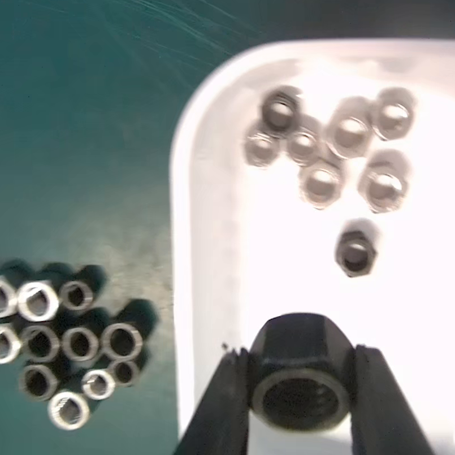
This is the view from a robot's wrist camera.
I'm curious how wide the dark nut at (302, 350) is. Give it in millimetres. Tell me briefly.
=> The dark nut at (302, 350): about 23 mm.
What's the range from the camera to the dark nut at (302, 350)? Give it in millimetres. Tell me briefly.
=> I'd estimate 81 mm.
